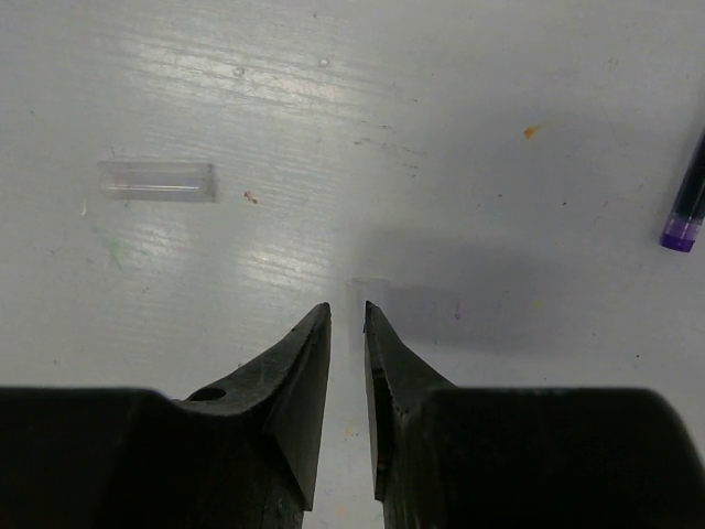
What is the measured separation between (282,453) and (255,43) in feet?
0.46

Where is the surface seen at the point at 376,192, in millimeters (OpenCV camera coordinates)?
(6, -27, 166)

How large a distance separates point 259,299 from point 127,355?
7.0 centimetres

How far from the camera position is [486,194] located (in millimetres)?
163

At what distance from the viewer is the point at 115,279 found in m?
0.18

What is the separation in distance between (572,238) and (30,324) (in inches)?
9.28

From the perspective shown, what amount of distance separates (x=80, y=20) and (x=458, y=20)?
135 millimetres

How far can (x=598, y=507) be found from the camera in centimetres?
2.9

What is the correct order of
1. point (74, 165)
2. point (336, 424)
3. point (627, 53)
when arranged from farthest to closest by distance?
point (336, 424) → point (74, 165) → point (627, 53)

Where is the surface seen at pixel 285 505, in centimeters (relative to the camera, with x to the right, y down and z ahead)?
(-1.3, 4.1, 7.3)

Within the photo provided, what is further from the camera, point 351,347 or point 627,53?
point 351,347

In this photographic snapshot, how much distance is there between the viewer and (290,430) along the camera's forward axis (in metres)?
0.07

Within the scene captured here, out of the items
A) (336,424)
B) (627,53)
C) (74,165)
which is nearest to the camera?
(627,53)

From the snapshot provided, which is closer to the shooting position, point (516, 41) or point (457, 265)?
point (516, 41)

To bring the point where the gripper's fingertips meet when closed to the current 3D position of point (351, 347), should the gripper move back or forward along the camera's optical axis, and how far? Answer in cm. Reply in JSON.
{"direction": "forward", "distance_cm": 3.7}

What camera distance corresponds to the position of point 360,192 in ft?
0.55

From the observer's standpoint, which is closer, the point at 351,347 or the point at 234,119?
the point at 234,119

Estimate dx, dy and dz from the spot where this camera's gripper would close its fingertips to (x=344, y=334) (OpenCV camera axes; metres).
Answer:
(-0.002, 0.012, 0.035)

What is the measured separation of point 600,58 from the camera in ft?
0.48

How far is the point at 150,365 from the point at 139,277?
0.139 feet

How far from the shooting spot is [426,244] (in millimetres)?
170

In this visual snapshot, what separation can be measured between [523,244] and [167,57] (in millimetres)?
150

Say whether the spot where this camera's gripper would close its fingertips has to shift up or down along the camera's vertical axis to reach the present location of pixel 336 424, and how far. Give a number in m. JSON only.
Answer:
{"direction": "down", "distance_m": 0.056}

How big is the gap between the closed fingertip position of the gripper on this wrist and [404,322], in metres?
0.04

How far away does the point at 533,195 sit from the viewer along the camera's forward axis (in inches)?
6.38

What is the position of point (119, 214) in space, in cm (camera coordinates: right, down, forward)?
(-9.9, -2.0, 17.5)

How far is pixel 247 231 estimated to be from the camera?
17.4 cm
